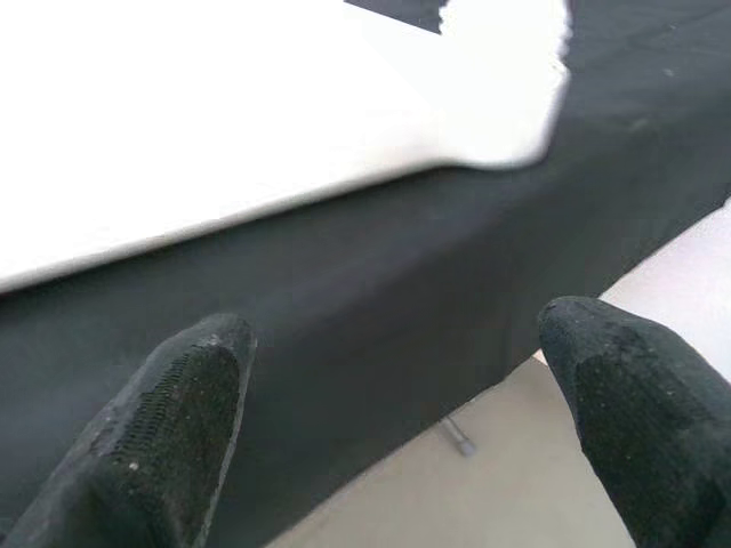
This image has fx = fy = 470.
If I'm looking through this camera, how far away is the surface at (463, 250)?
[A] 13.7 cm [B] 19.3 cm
B
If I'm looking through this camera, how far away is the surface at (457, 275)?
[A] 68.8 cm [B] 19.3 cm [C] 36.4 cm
B
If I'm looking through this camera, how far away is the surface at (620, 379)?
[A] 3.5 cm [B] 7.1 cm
B
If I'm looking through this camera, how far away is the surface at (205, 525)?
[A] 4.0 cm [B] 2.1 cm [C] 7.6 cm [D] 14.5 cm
C
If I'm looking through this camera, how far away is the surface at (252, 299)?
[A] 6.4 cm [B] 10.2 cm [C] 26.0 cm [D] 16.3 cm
D
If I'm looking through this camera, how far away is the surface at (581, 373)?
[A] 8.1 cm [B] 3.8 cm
A
